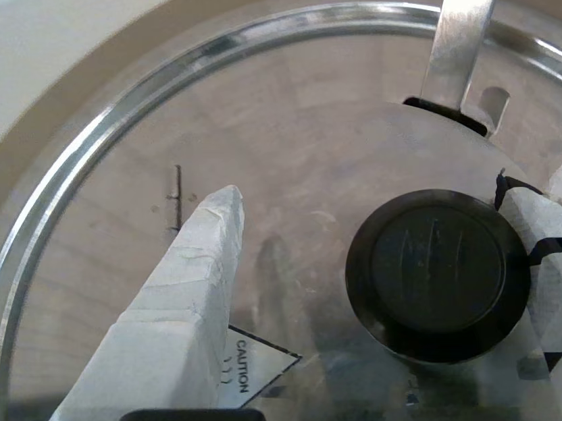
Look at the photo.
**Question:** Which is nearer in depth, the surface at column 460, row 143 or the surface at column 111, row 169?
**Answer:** the surface at column 460, row 143

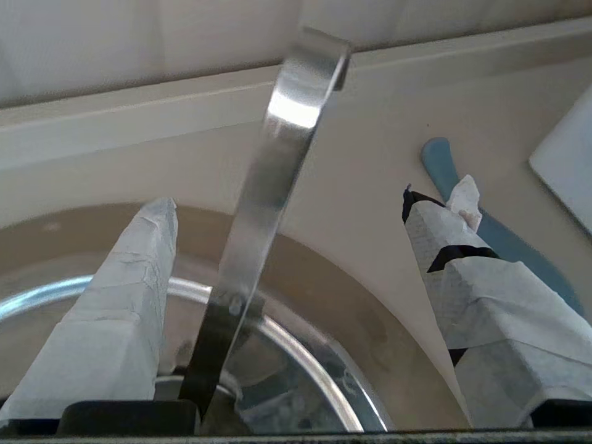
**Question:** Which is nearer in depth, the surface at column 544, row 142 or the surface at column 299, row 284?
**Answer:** the surface at column 299, row 284

